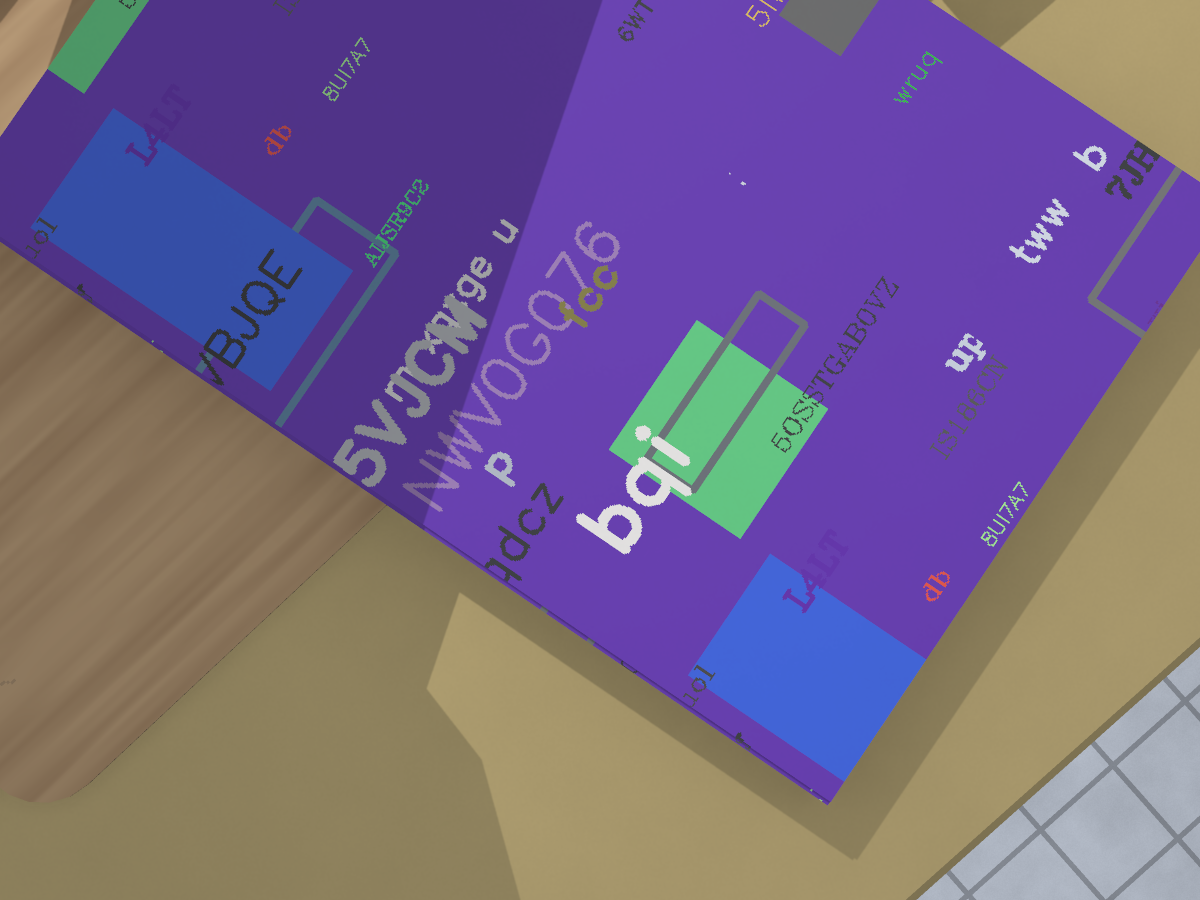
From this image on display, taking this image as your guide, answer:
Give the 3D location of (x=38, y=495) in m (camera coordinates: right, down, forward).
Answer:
(-0.125, 0.010, 0.516)

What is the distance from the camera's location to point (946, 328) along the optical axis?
19.66 inches

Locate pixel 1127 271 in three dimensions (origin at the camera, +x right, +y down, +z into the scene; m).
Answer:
(0.114, -0.039, 0.500)

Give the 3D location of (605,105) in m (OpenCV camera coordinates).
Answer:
(0.001, -0.075, 0.501)

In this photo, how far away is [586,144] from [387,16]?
51 millimetres

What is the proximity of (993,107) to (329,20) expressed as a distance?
14.5 centimetres

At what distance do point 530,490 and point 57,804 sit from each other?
12.8 cm

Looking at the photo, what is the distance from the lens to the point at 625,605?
1.629 feet

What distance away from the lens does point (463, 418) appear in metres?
0.498

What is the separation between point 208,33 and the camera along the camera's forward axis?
1.648 ft

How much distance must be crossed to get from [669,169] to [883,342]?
5.9cm

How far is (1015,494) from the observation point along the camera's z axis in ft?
1.633

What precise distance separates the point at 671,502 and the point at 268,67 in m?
0.128

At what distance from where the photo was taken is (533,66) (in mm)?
502

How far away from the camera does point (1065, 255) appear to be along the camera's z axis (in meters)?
0.500

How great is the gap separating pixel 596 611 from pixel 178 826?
0.106 meters

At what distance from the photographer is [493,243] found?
500 millimetres

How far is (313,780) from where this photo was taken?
51.4 centimetres
